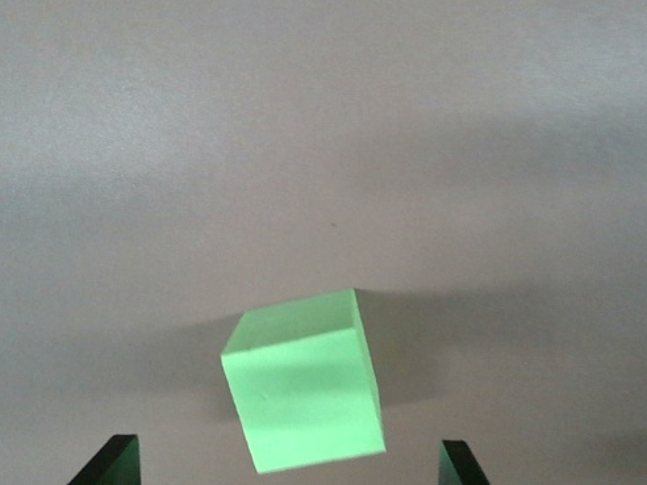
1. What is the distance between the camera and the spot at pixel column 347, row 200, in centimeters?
~26.3 cm
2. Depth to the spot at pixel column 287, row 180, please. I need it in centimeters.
~26.2 cm
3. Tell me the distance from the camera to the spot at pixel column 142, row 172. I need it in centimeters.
~26.4 cm
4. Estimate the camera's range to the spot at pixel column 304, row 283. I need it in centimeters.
~27.3 cm
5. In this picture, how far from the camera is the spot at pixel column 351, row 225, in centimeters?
~26.5 cm
